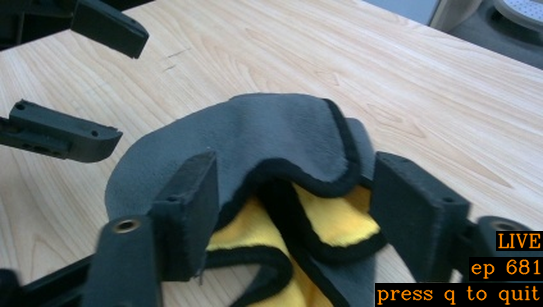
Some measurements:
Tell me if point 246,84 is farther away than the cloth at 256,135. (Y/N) Y
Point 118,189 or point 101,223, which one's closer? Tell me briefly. Looks like point 118,189.
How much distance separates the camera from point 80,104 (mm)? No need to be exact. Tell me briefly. Estimated at 276 millimeters.
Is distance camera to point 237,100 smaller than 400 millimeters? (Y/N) Y
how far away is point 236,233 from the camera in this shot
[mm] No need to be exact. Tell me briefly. The depth is 134 millimeters.
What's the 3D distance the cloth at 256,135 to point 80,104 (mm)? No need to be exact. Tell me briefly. Roughly 227 millimeters in a straight line.
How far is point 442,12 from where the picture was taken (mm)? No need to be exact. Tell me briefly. Maybe 1246 millimeters.
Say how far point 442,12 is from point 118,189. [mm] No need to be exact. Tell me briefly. About 1537 millimeters.
